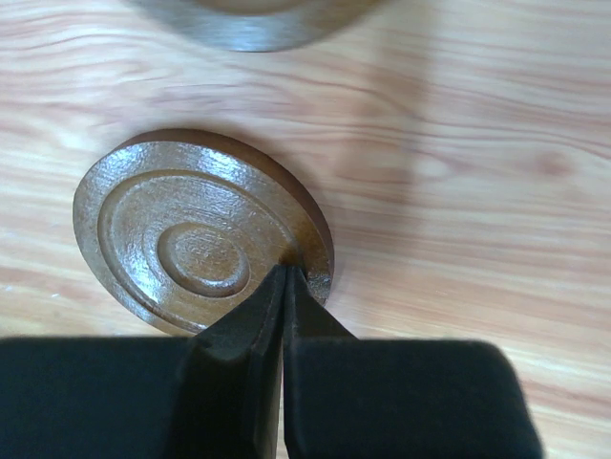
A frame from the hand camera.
pixel [355, 204] depth value: 137 millimetres
depth of pixel [233, 109]: 124 millimetres
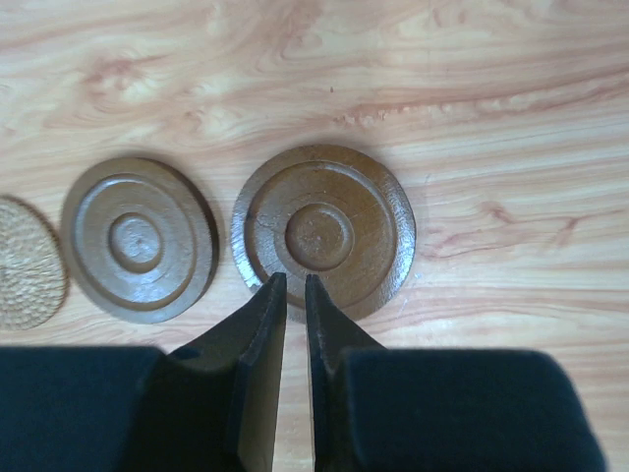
pixel [216, 232] depth value: 244 millimetres
depth of pixel [399, 301]: 235 millimetres
